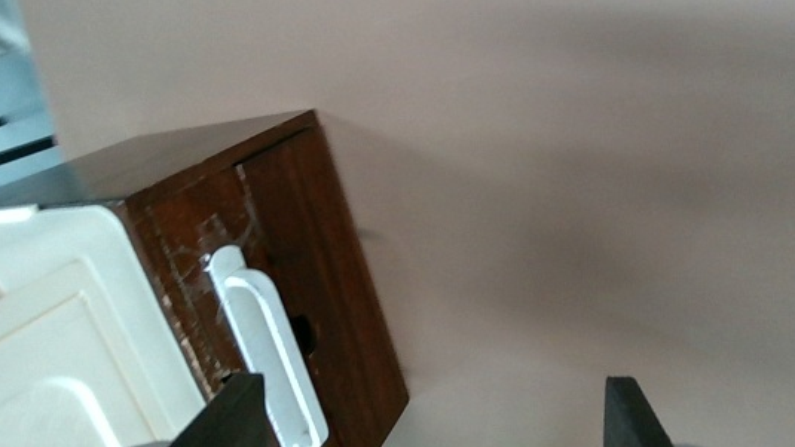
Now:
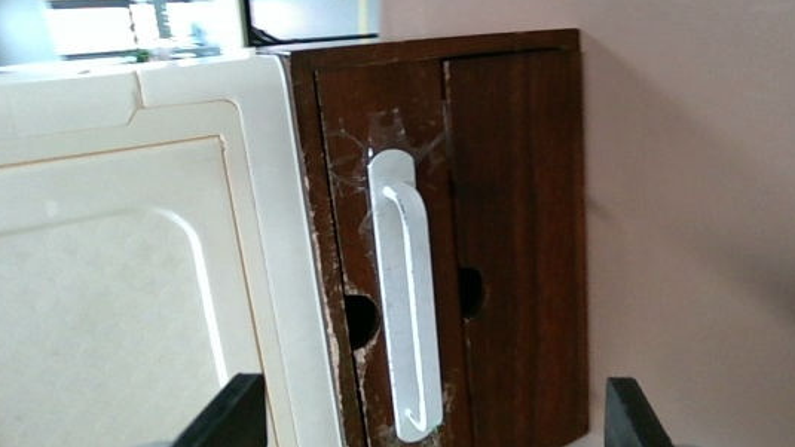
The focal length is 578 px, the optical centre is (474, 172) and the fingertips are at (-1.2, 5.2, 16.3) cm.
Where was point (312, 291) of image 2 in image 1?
[192, 389]
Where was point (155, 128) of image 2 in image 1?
[20, 310]
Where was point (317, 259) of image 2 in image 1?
[191, 359]
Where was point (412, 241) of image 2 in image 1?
[271, 308]
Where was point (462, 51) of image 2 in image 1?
[246, 153]
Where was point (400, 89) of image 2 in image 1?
[212, 199]
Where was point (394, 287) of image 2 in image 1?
[256, 353]
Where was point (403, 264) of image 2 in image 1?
[264, 330]
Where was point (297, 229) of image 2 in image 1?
[165, 343]
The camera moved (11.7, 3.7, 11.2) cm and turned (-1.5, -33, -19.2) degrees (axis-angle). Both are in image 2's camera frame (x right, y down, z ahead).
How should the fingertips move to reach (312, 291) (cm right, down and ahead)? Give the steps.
In image 1: (192, 389)
Lens distortion: small
Corrected for the turn = (192, 389) rotated by (1.5, 33, 19.2) degrees = (495, 308)
Disparity in x = 495 - 312 = 183 px
Pixels from centre = 495 - 474 = 21 px
Depth = (focal length · move right - pixels from centre · move ahead) / disparity = (578 · 11.7 - 21 · 11.2) / 183 = (6762.6 - 235.2) / 183 = 6527.4 / 183 = 35.7 cm
Right of the camera = (x - centre x) · depth / focal length = (312 - 474) · 35.7 / 578 = -10.0 cm
Down from the camera = (y - centre y) · depth / focal length = (291 - 172) · 35.7 / 578 = 7.4 cm
Offset = (right, down, depth) - fingertips = (-10.0, 7.4, 35.7) - (-1.2, 5.2, 16.3) = (-8.8, 2.2, 19.4) cm
Between the fingers? no
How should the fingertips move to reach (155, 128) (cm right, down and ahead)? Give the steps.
In image 1: (20, 310)
Lens distortion: small
Corrected for the turn = (20, 310) rotated by (1.5, 33, 19.2) degrees = (406, 192)
Disparity in x = 406 - 155 = 251 px
Pixels from centre = 406 - 474 = -68 px
Depth = (focal length · move right - pixels from centre · move ahead) / disparity = (578 · 11.7 - (-68) · 11.2) / 251 = (6762.6 - (-761.6)) / 251 = 7524.2 / 251 = 30.0 cm
Right of the camera = (x - centre x) · depth / focal length = (155 - 474) · 30.0 / 578 = -16.6 cm
Down from the camera = (y - centre y) · depth / focal length = (128 - 172) · 30.0 / 578 = -2.3 cm
Offset = (right, down, depth) - fingertips = (-16.6, -2.3, 30.0) - (-1.2, 5.2, 16.3) = (-15.4, -7.5, 13.7) cm
Between the fingers? no
